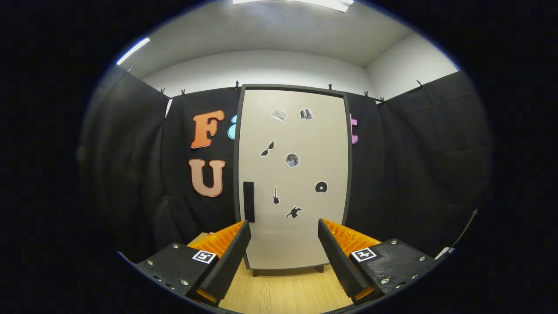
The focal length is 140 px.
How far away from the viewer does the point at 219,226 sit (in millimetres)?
961

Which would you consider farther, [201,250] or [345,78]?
[345,78]

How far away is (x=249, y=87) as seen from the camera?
0.339 m

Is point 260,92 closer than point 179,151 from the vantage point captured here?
Yes

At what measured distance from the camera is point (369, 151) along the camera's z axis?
3.542 ft

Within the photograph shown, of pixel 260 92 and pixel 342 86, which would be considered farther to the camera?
pixel 342 86

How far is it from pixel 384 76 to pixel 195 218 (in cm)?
227.4

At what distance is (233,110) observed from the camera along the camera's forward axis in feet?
3.220

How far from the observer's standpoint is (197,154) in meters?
0.962

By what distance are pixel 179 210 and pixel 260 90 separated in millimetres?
1203

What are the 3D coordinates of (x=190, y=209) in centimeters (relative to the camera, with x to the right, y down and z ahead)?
(-76.7, 44.4, 94.4)

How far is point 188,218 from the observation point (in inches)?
36.62

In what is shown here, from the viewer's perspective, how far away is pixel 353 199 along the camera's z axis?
103.9 cm

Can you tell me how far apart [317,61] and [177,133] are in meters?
1.639

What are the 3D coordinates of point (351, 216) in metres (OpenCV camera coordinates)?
(0.576, 0.522, 1.034)

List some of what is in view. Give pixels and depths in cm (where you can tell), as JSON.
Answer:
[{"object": "pale wood-grain floor", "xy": [283, 292]}, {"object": "white wall", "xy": [261, 65], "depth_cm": 110.9}, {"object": "black cloth wall", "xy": [418, 174]}]

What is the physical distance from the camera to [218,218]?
37.89 inches

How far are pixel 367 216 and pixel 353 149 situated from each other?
663mm
